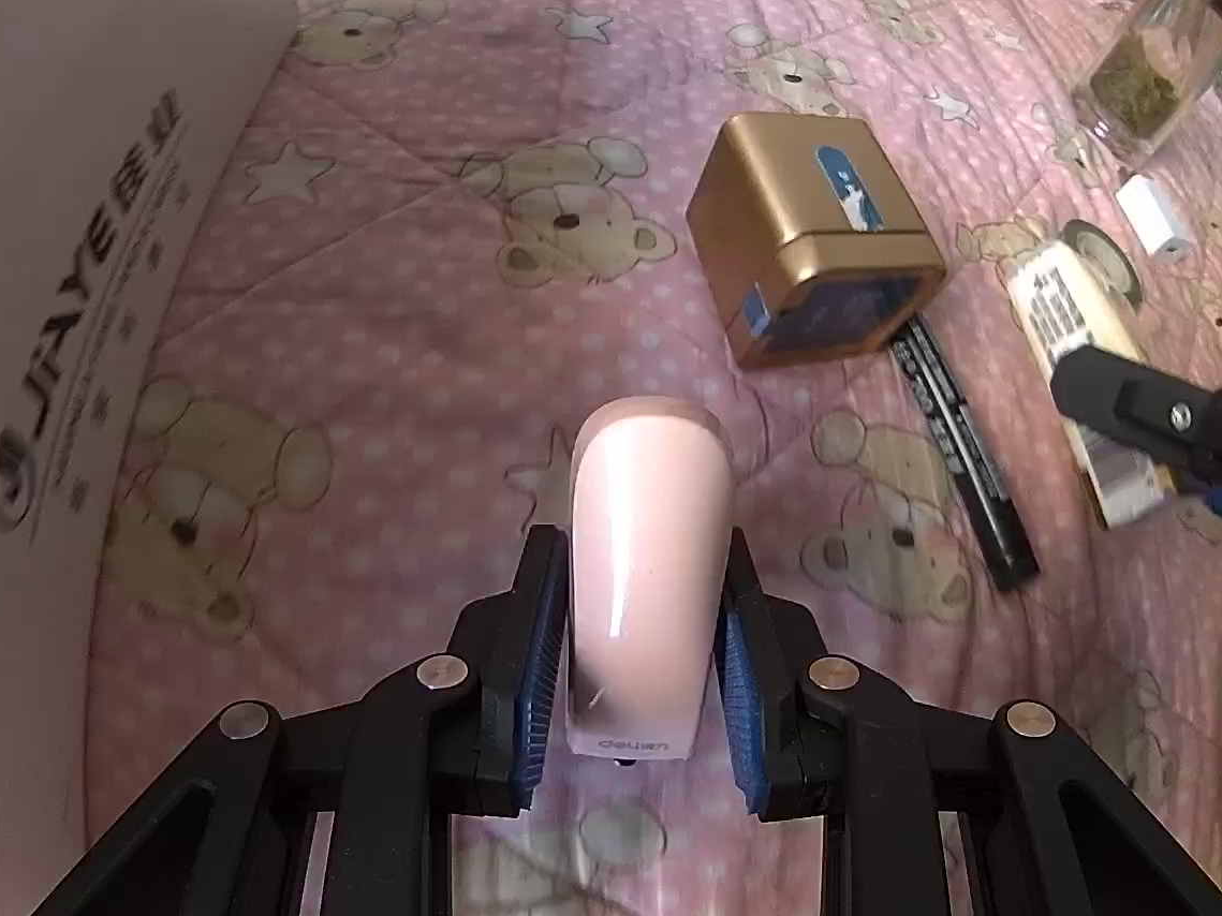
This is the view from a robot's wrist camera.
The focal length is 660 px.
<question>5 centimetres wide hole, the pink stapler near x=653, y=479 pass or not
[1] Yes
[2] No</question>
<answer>1</answer>
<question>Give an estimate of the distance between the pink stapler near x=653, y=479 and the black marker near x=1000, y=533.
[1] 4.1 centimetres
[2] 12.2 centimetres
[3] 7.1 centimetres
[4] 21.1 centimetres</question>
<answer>2</answer>
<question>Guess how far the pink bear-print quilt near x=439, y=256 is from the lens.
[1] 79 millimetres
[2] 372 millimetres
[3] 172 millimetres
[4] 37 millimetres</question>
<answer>3</answer>
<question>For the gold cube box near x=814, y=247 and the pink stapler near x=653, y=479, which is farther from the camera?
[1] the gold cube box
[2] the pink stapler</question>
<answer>1</answer>
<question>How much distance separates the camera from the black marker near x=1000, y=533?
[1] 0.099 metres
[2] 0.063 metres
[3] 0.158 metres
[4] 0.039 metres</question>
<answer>3</answer>
